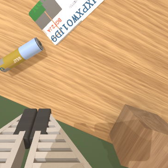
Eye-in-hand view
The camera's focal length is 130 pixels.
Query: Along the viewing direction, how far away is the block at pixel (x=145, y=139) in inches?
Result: The camera is 6.2 in from the block at pixel (x=145, y=139).
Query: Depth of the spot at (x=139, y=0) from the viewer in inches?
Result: I'd say 6.5 in.
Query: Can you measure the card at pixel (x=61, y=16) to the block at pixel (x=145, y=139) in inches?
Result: Best guess: 7.1 in.
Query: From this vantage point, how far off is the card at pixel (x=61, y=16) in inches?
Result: 6.3 in from the camera.
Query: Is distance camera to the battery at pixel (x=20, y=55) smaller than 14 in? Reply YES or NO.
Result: YES
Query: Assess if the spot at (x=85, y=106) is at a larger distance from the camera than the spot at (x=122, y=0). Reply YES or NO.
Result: YES
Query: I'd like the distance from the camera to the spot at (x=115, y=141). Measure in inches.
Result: About 7.7 in from the camera.
